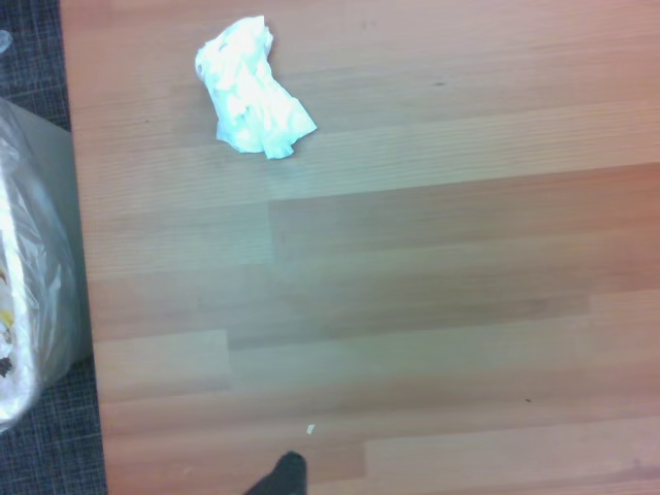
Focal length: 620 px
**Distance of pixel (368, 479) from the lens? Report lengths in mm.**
Its depth is about 449 mm.

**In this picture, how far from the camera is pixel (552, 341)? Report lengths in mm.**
Estimated at 448 mm.

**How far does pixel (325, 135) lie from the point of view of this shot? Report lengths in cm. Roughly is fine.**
About 45 cm.

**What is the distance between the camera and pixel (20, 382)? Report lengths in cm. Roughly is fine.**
54 cm.

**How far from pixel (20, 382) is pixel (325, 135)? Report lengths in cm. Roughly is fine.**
Roughly 34 cm in a straight line.

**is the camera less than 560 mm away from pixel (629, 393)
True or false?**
true

